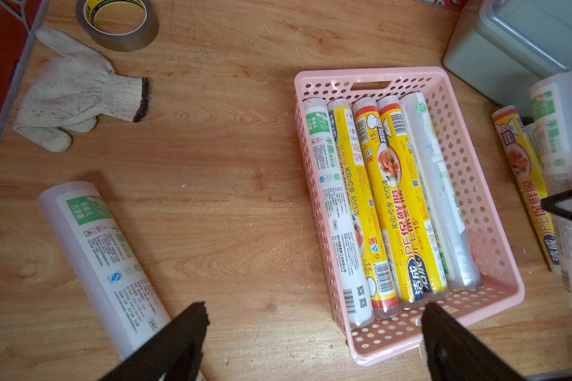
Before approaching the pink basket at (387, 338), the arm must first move 8.8 cm right and 17.0 cm down.
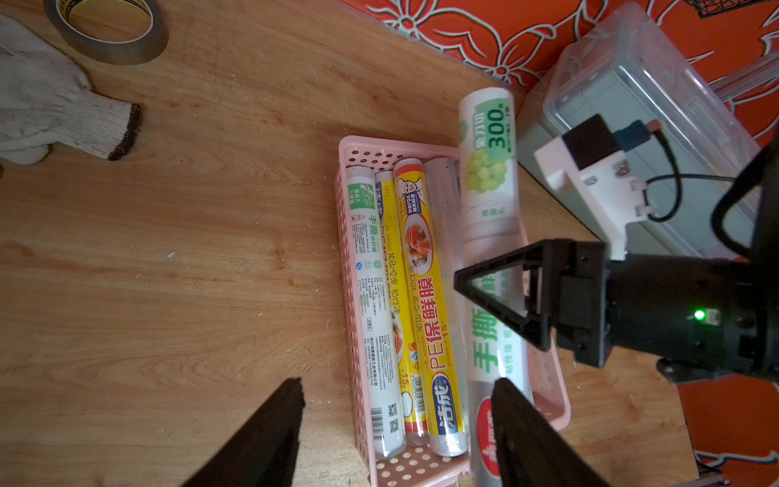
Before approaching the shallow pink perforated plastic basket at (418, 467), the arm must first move 2.5 cm right and 22.2 cm down.
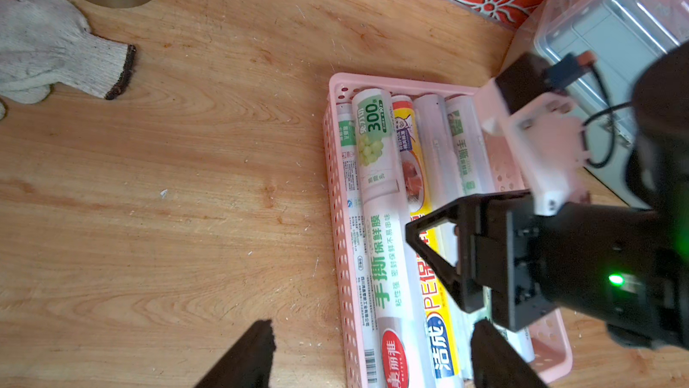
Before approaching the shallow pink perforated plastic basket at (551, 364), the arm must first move 20.7 cm right and 24.2 cm down.
